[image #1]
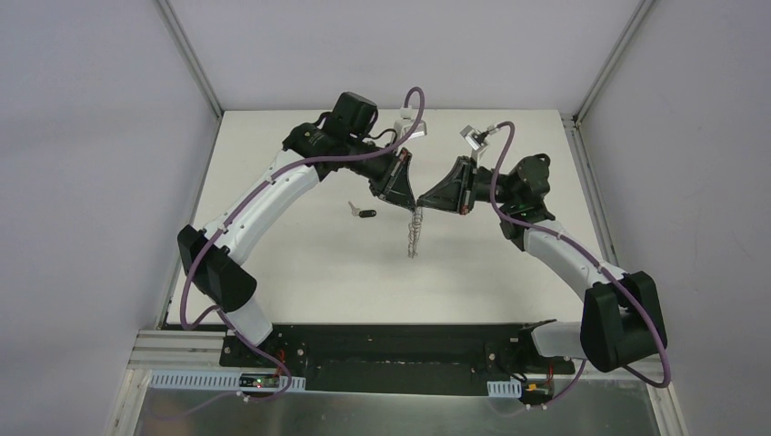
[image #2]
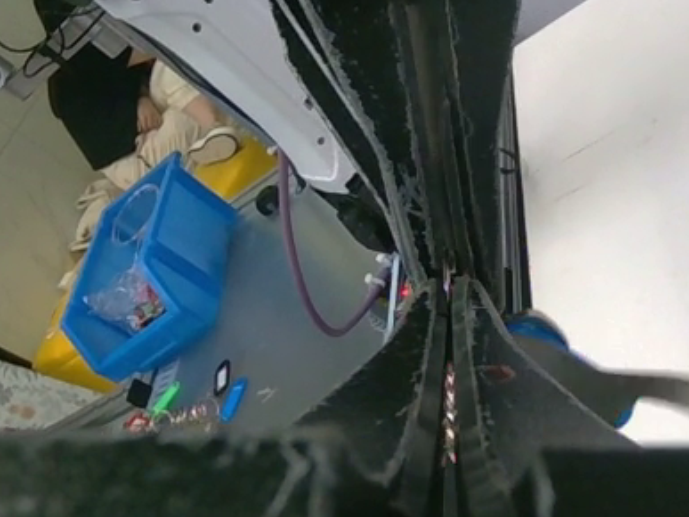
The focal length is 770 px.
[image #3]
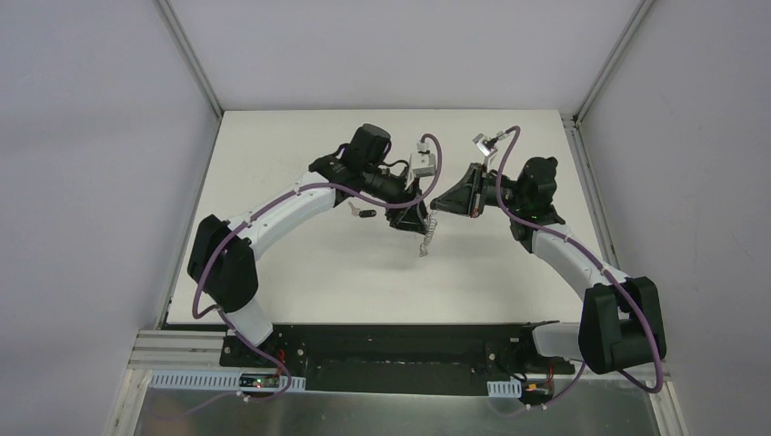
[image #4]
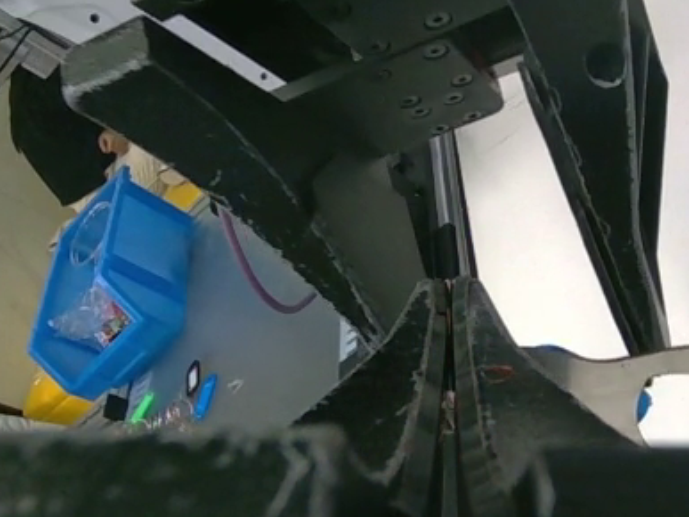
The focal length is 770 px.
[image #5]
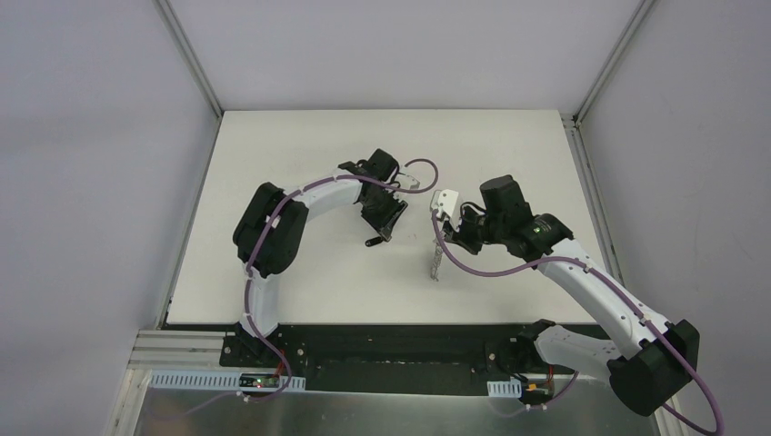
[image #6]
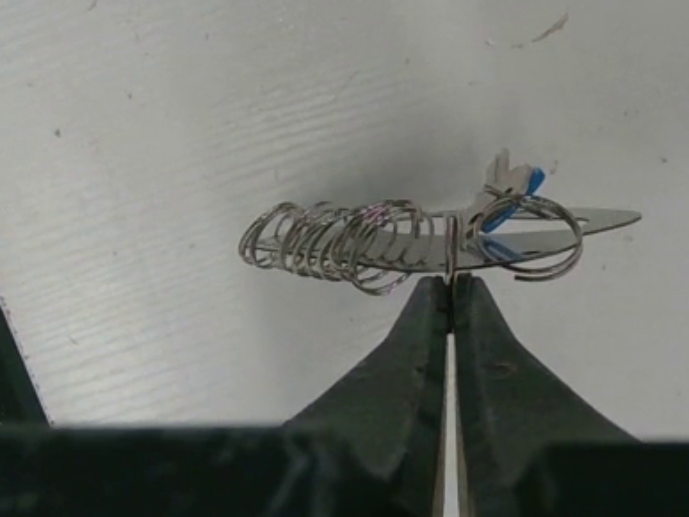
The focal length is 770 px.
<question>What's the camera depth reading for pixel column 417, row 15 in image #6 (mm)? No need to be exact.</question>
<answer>Approx. 294 mm</answer>
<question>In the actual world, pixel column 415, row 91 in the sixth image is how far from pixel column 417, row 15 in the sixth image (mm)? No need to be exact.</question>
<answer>Approx. 30 mm</answer>
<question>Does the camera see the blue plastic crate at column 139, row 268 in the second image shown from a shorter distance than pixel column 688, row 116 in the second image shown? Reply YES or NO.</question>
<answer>NO</answer>
